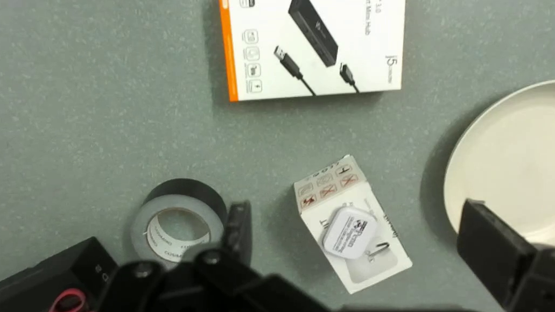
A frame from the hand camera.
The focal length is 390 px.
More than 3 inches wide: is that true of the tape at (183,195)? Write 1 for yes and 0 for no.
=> 1
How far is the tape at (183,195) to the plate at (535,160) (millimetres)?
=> 462 millimetres
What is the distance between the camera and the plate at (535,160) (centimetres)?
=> 52.6 centimetres
